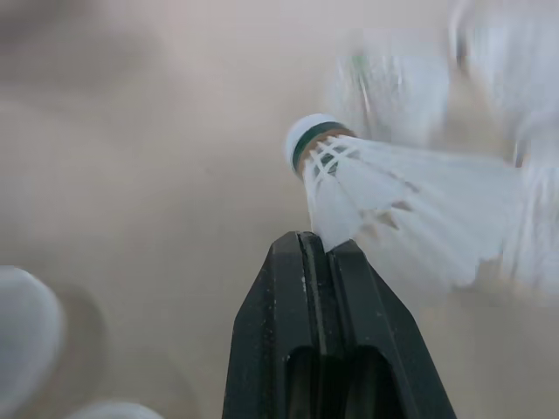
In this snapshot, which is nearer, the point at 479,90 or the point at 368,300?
the point at 368,300

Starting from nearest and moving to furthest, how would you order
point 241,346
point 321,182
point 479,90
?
1. point 241,346
2. point 321,182
3. point 479,90

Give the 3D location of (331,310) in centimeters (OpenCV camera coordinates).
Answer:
(0.9, 1.9, 6.3)

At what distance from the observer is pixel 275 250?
77mm

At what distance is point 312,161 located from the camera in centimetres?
10.5

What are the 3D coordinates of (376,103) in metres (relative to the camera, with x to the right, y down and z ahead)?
(0.055, -0.063, 0.197)

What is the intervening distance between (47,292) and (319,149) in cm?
14.7

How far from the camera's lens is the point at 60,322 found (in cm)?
15.2

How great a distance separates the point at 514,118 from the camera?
17.6 cm

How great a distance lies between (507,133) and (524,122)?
0.011 meters

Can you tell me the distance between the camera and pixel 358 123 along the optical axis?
0.191 m

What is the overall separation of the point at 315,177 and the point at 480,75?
16.1 cm

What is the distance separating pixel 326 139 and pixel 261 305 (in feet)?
0.205

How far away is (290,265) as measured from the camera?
0.070 meters

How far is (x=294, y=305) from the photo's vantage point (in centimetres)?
6.2

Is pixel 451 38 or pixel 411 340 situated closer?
pixel 411 340

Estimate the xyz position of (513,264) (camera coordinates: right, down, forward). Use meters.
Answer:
(0.082, 0.019, 0.119)

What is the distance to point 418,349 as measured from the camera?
0.192ft

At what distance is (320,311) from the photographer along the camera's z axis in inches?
2.47

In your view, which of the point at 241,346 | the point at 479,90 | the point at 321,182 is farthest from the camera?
the point at 479,90

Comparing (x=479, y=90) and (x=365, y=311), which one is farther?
(x=479, y=90)

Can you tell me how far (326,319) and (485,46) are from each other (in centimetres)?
21.9

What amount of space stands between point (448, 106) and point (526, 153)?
0.050 metres
